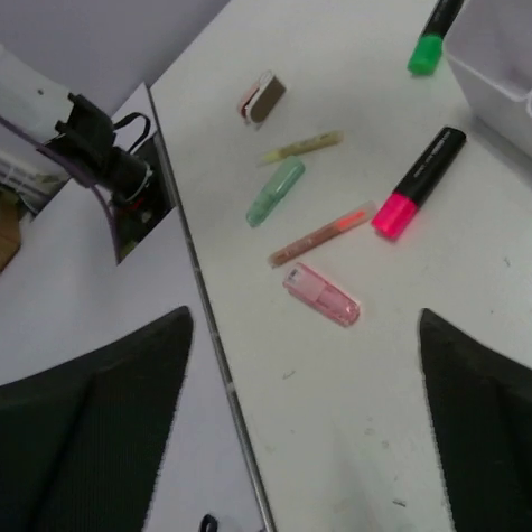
Operator: For a two-finger grasp, how wide is the pink-capped marker?
Robot: 2.6 cm
Operator: How much length does the pink-capped marker have?
Robot: 10.6 cm
Operator: Depth estimate for the pink-capped marker, please.
Robot: 35.4 cm
